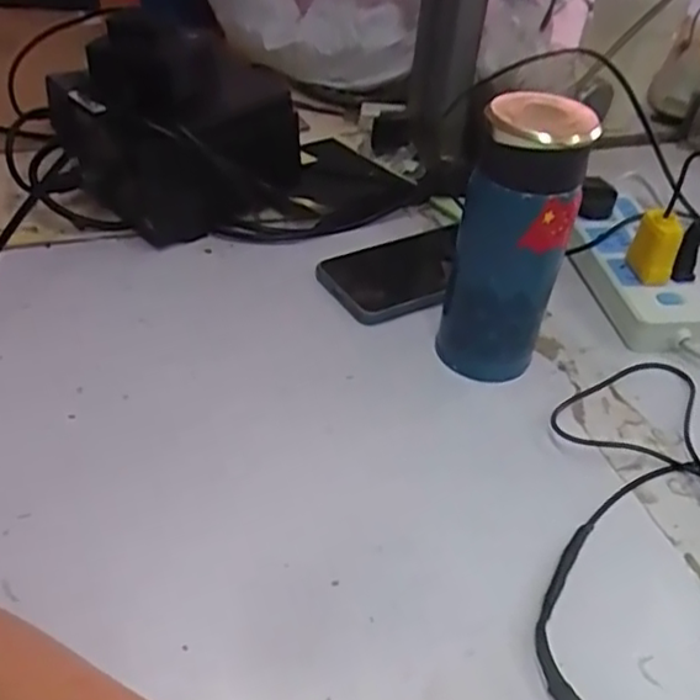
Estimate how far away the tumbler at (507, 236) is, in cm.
43.3
